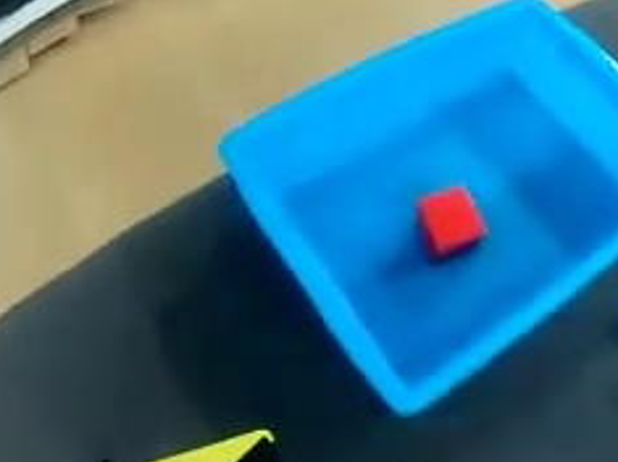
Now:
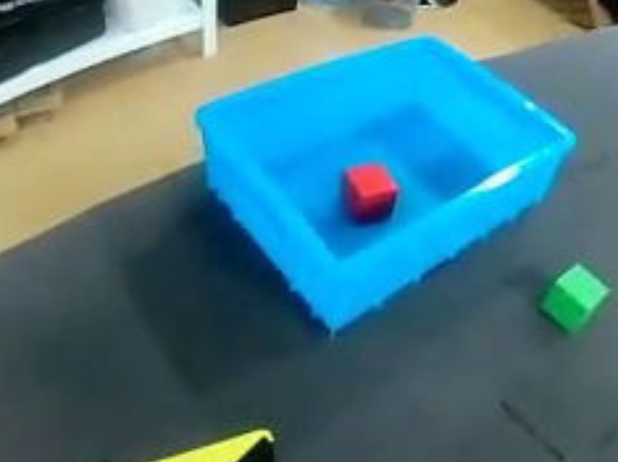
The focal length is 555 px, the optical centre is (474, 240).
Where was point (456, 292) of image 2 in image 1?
[548, 355]
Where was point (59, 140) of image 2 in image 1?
[123, 39]
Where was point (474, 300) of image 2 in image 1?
[568, 365]
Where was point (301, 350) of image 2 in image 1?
[366, 433]
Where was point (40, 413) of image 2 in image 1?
out of view
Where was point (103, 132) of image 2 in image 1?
[171, 24]
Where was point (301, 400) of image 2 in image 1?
out of view
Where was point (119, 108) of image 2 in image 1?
out of view
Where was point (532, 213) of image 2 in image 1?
out of view
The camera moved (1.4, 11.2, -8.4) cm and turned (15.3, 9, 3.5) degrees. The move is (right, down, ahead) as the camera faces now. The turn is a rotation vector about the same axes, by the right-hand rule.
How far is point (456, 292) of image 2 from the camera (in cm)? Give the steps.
Same point in image 1: (548, 355)
Lens distortion: small
Without the rotation = (548, 355) rotated by (-15.3, -9, -3.5) degrees = (475, 518)
Disparity in y = 518 - 292 = 226 px
Pixels from centre = 518 - 240 = 278 px
Depth = (focal length * move down - pixels from centre * move ahead) / disparity = (555 * 11.2 - 278 * (-8.4)) / 226 = (6216 - (-2335.2)) / 226 = 8551.2 / 226 = 37.8 cm
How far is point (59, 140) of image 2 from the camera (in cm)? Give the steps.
Same point in image 1: (123, 39)
Lens distortion: too large to triangulate
Estimated depth ~ 123.9 cm
